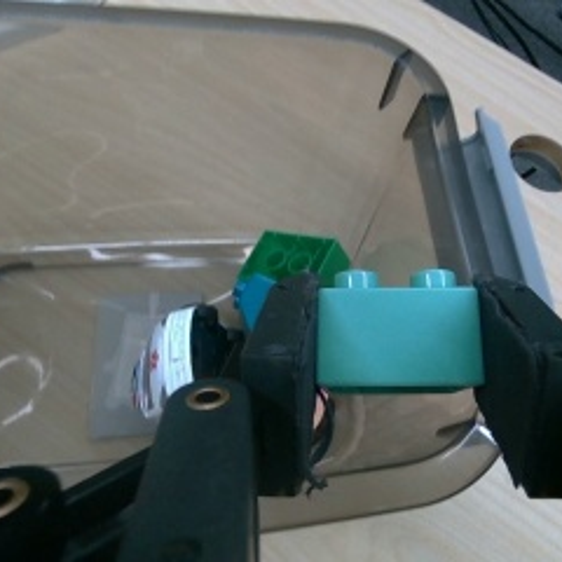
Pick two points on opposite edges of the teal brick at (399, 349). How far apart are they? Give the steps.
Real span ≈ 1.9 cm
Edges: (398, 290), (400, 393)
Span in pixels = √((400 − 398)² + (393 − 290)²) = 103 px
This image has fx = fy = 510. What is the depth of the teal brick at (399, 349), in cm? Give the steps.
Distance from the camera = focal length × real span / span in pixels = 510 × 1.9 / 103 = 9.4 cm
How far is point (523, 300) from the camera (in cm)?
9.0
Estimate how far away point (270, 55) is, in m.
0.186
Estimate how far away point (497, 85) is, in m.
0.379
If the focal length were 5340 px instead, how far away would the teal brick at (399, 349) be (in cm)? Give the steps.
Distance from the camera = focal length × real span / span in pixels = 5340 × 1.9 / 103 = 98.5 cm
